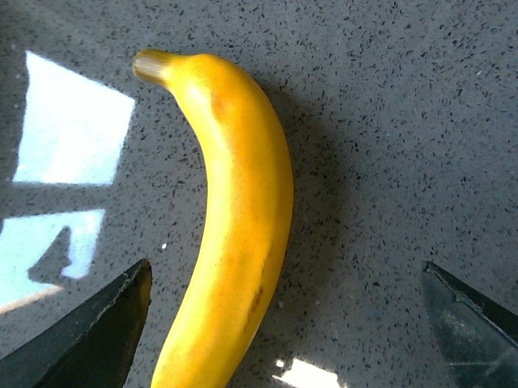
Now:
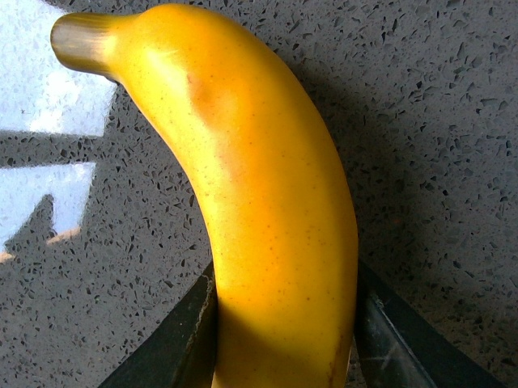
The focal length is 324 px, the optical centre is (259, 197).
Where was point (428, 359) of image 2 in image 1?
on the gripper
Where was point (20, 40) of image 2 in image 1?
[70, 100]
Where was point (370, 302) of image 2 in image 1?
on the gripper
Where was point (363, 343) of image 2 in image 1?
on the gripper
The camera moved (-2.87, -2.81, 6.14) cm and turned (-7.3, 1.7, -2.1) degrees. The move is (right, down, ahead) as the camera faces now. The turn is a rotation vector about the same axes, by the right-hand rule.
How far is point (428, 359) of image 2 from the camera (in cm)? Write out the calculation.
In image 1: it moves with the camera, so can't triangulate
Depth ≈ 6.2 cm
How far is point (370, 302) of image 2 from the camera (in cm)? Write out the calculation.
In image 1: it moves with the camera, so can't triangulate
Depth ≈ 7.9 cm
